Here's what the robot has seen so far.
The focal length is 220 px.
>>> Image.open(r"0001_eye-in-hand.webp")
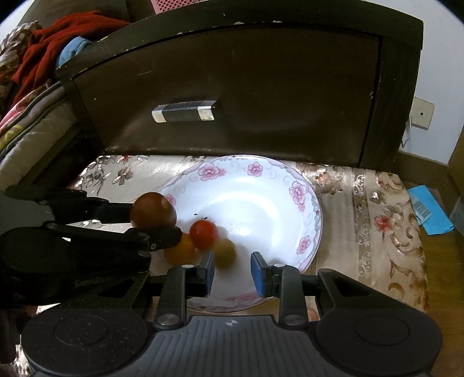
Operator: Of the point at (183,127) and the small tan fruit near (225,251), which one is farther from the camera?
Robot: point at (183,127)
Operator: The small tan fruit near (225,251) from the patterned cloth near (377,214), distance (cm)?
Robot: 17.3
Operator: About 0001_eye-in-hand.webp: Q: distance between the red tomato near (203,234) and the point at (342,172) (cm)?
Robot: 18.1
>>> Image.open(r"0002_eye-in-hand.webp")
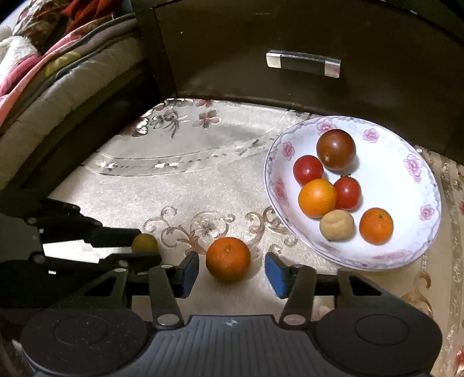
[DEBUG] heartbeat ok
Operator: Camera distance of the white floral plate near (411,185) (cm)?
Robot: 16.8
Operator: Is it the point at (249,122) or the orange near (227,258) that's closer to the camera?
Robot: orange near (227,258)
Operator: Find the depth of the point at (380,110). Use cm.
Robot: 20.8
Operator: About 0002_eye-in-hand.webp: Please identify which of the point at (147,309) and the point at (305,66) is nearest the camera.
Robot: point at (147,309)
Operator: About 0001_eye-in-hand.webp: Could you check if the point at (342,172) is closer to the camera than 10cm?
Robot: Nope
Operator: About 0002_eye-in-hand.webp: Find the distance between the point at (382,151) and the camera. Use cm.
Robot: 19.9
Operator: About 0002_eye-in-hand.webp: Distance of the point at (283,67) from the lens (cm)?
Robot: 21.7
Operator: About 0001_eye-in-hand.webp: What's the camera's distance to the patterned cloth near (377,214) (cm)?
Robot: 20.3
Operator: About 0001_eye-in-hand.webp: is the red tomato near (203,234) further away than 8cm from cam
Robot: Yep
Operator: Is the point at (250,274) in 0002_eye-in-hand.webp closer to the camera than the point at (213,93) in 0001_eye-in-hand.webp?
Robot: Yep
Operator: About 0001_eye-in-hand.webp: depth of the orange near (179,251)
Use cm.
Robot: 18.8
